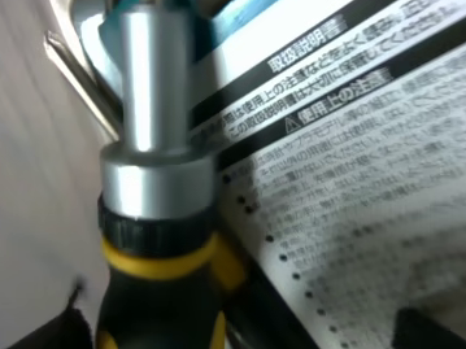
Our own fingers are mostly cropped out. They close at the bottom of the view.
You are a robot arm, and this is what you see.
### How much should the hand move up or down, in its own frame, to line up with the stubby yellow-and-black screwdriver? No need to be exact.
up: 0.01 m

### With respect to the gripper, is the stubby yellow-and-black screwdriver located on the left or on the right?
left

